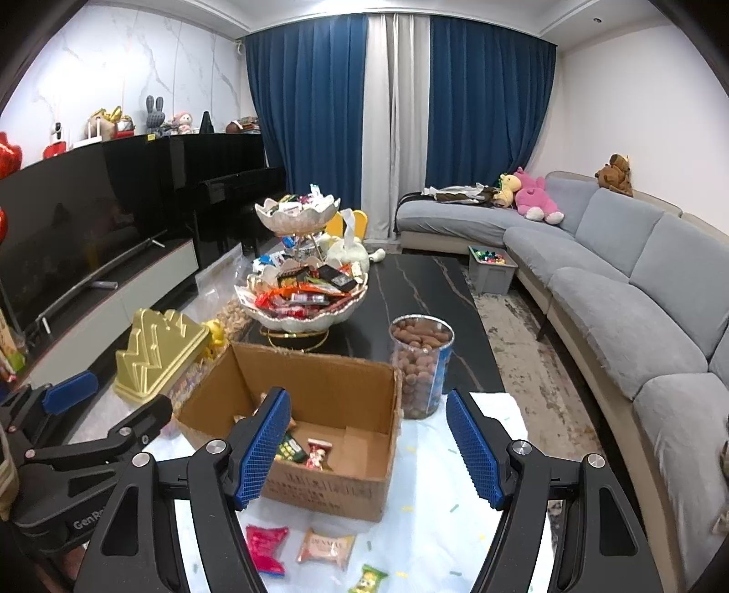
Comparing point [228, 312] with the orange packet at [325, 548], the object at greater depth is point [228, 312].
The estimated depth of point [294, 138] from the camera is 221.8 centimetres.
The range from the camera to the pink packet at [266, 545] is 22.4 centimetres.
